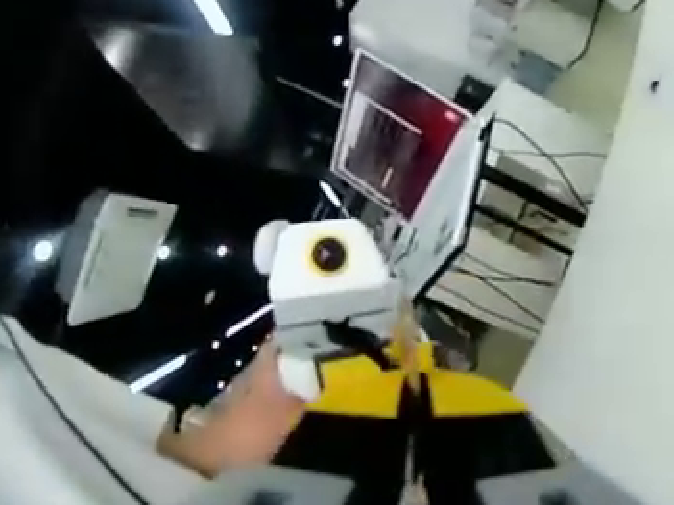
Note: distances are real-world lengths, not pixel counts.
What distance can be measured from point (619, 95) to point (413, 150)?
2165 millimetres

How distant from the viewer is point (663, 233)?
0.301 metres

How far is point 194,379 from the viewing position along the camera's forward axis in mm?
5486

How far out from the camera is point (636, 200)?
37.1 cm

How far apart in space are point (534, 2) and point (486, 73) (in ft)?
3.927

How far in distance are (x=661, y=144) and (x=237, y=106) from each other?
27.16 inches

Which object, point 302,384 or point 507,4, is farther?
point 507,4

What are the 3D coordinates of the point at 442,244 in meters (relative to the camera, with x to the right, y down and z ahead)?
(0.145, -0.010, 0.542)

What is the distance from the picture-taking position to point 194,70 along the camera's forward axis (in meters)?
0.592

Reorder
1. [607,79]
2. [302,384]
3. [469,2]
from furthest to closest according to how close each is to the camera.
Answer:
1. [469,2]
2. [607,79]
3. [302,384]

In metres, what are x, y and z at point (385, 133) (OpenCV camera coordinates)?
(0.089, -0.225, 0.734)

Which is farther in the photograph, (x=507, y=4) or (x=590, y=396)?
(x=507, y=4)

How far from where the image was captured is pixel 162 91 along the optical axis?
0.717 m

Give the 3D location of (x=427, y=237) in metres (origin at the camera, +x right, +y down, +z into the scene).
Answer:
(0.150, -0.025, 0.660)

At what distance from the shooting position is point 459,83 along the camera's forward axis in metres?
4.217

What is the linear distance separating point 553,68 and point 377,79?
3.723 meters

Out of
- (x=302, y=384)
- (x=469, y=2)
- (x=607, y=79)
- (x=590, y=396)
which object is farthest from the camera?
(x=469, y=2)

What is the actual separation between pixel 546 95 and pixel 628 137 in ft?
12.911

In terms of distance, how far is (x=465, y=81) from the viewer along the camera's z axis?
415.5cm

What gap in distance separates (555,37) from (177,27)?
141.05 inches

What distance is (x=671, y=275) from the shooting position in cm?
27.0

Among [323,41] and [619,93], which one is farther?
[323,41]

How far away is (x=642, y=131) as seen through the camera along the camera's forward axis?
399mm
